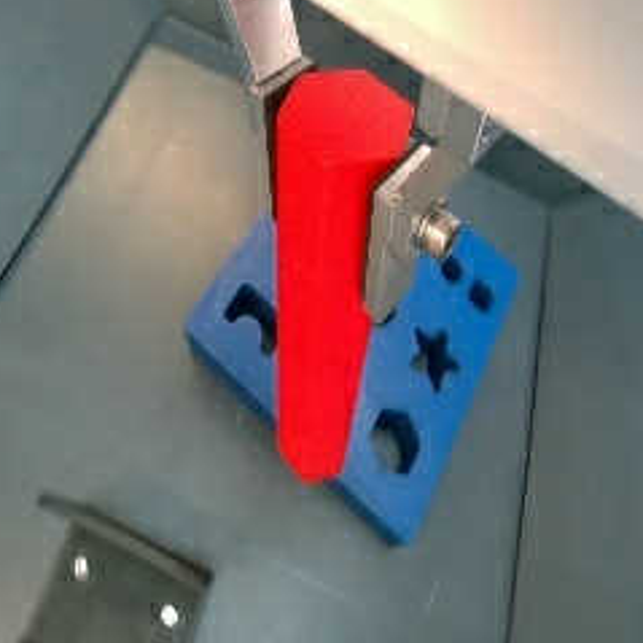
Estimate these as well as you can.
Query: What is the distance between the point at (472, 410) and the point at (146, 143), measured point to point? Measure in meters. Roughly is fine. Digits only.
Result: 0.40
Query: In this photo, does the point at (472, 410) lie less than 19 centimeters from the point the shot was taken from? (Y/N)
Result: N
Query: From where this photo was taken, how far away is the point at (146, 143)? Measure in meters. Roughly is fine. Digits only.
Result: 0.46
